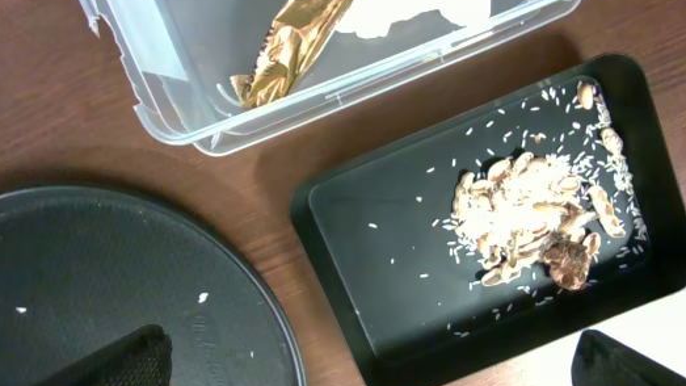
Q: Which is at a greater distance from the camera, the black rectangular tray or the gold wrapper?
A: black rectangular tray
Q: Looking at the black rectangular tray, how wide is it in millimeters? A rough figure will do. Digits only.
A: 188
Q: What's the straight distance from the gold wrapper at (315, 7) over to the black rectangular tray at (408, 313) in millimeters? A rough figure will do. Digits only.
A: 245
